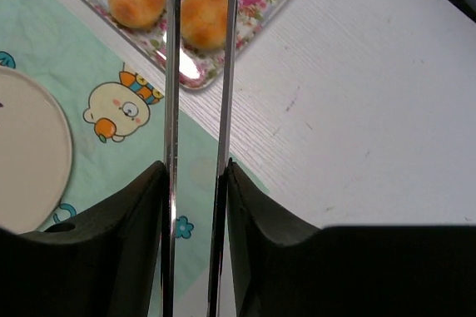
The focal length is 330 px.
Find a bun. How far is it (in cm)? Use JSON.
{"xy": [202, 16], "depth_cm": 34.8}
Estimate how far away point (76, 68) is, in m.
0.381
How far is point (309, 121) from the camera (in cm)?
38.1
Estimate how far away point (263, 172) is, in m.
0.375
